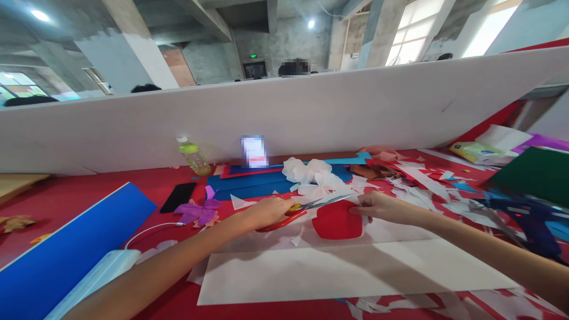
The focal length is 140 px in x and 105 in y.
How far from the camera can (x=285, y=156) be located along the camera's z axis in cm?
56.6

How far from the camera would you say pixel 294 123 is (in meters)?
0.546

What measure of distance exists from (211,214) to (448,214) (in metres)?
0.609

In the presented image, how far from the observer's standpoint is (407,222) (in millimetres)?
237

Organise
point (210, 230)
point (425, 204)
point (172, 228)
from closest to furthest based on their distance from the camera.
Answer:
1. point (210, 230)
2. point (172, 228)
3. point (425, 204)

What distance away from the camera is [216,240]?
0.694ft

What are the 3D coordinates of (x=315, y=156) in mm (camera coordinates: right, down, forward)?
(115, -18, 572)

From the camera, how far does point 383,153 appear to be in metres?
0.592

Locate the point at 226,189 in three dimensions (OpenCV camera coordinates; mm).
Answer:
(-201, 137, 484)

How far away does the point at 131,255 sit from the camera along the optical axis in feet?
0.931

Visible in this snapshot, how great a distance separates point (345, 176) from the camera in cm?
51.7

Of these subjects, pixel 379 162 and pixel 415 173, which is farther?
pixel 379 162

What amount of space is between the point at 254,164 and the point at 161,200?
0.358 metres

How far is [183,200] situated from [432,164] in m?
0.895

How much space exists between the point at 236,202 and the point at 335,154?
1.419 feet

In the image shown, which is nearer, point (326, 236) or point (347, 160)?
point (326, 236)

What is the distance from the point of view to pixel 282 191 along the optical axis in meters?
0.469

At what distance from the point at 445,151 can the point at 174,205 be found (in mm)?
1072

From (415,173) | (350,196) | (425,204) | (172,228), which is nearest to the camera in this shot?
(350,196)

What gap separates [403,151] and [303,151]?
42.8 cm

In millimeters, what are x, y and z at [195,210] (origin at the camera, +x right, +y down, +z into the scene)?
(-262, 199, 402)

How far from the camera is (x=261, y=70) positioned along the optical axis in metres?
5.033

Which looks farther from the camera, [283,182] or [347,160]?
[347,160]
